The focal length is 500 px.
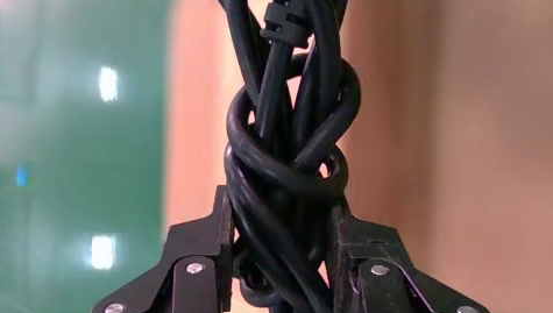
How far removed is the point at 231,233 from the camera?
136mm

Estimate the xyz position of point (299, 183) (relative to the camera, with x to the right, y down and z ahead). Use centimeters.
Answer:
(0.6, 0.8, 13.9)

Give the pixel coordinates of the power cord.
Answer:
(288, 161)

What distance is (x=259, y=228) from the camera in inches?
5.55

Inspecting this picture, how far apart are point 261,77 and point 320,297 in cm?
6.6

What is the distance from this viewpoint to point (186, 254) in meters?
0.121

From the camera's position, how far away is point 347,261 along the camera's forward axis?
0.129m

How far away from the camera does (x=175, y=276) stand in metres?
0.110

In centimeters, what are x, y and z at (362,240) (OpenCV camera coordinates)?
(2.3, 2.3, 13.4)

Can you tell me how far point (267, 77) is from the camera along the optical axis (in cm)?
14.1

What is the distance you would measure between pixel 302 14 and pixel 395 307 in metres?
0.079

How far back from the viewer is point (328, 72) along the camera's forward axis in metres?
0.140

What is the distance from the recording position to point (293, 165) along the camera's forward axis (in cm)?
14.2
